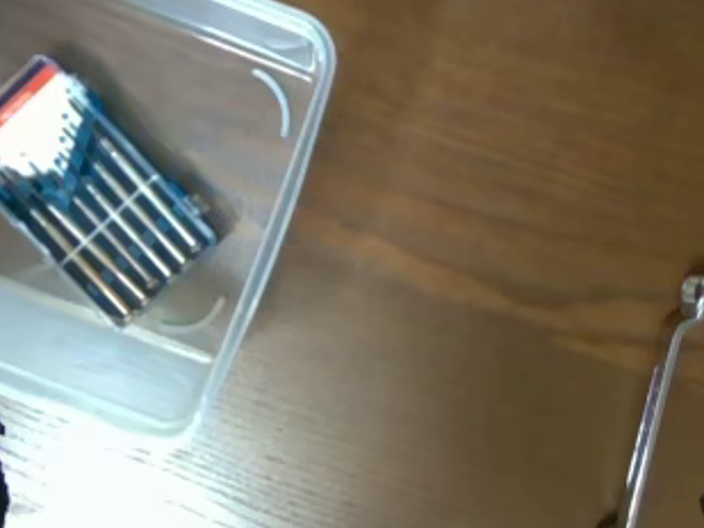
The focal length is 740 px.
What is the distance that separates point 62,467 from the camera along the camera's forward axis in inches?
15.99

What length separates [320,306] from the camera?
39.3 cm

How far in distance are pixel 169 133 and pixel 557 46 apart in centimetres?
20.7

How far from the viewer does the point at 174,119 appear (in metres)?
0.38

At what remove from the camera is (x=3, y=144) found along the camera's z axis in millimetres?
377

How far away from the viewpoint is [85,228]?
381 millimetres

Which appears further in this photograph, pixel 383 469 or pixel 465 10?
pixel 383 469

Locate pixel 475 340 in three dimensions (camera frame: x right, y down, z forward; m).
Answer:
(0.065, 0.039, 0.392)

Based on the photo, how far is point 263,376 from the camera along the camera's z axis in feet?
1.31

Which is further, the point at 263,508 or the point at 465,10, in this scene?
the point at 263,508

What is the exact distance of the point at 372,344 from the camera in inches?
15.52

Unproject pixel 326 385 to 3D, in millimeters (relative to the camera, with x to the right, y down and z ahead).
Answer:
(-13, 64, 397)

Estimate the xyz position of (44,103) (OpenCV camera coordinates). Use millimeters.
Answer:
(-158, -83, 375)

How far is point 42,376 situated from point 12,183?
105mm

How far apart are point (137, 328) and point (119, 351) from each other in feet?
0.05

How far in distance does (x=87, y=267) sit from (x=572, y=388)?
0.26 m

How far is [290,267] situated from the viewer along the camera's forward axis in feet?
1.28

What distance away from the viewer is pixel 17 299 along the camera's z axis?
1.301 ft

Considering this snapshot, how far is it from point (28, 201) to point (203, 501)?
0.605 ft

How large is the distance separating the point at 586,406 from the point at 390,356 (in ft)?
0.35
